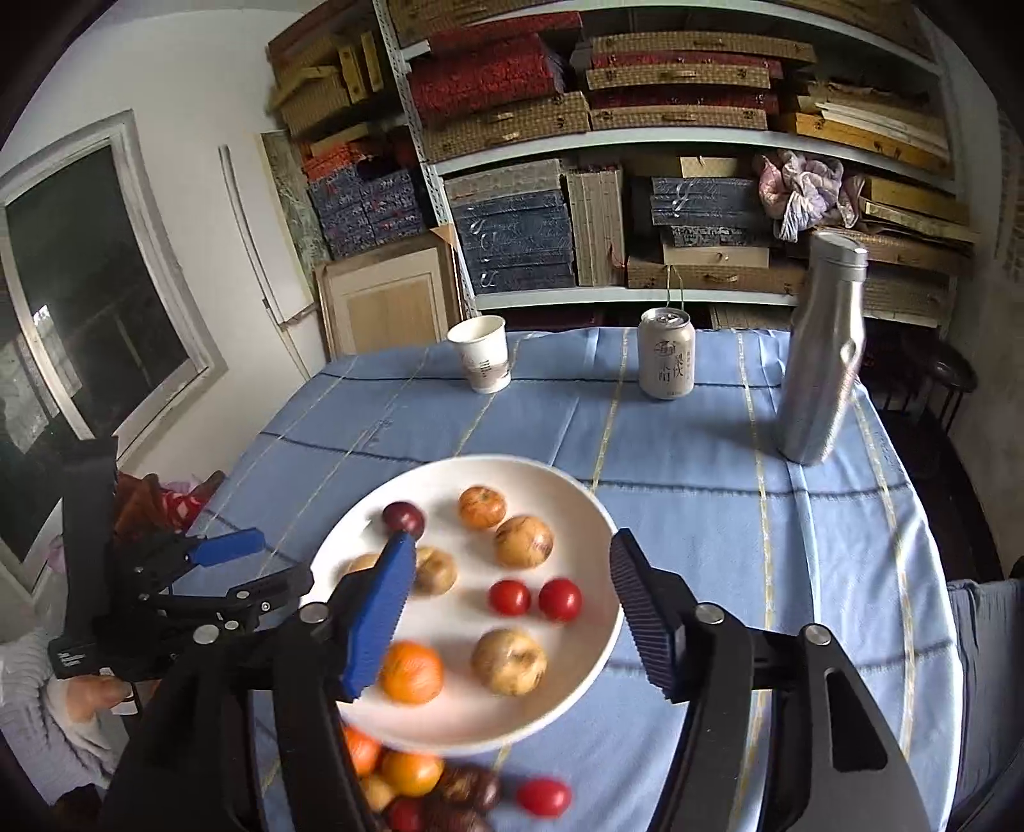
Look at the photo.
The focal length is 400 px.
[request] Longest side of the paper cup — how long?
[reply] 10.4 cm.
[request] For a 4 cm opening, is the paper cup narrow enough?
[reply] No.
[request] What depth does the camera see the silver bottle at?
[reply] 24.4 cm.
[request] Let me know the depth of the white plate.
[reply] 20.1 cm.
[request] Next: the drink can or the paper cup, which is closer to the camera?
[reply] The drink can.
